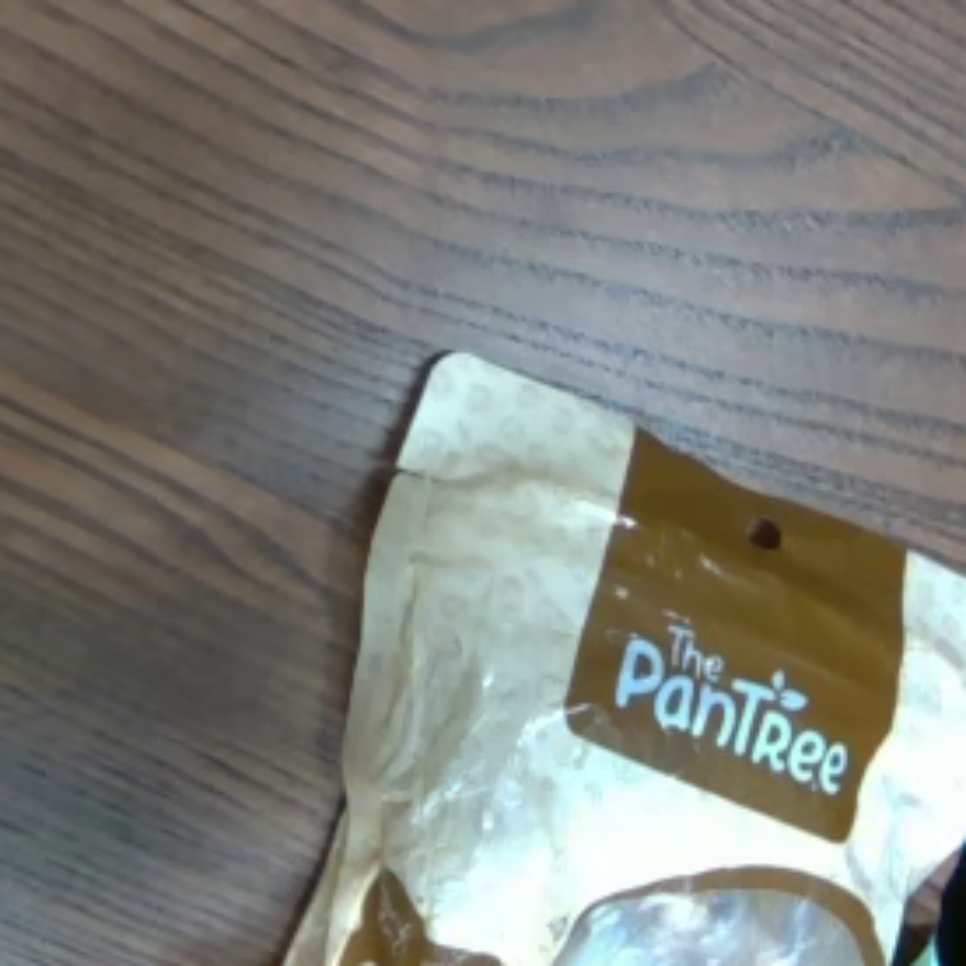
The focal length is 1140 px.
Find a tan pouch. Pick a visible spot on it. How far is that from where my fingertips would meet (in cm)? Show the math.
Where the fingertips would meet: at (372, 875), depth: about 9.5 cm
Tan pouch: at (698, 701), depth: about 21.6 cm
Ahead = object depth - fingertip depth = 21.6 - 9.5 = 12.1 cm
Right of the fingertips: about 6.1 cm
Down from the fingertips: about 1.0 cm
Straight-line distance = sqrt(ahead^2 + right^2 + down^2) = sqrt(12.1^2 + 6.1^2 + 1.0^2) = 13.6 cm
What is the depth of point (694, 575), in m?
0.222
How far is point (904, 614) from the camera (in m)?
0.239
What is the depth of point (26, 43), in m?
0.223
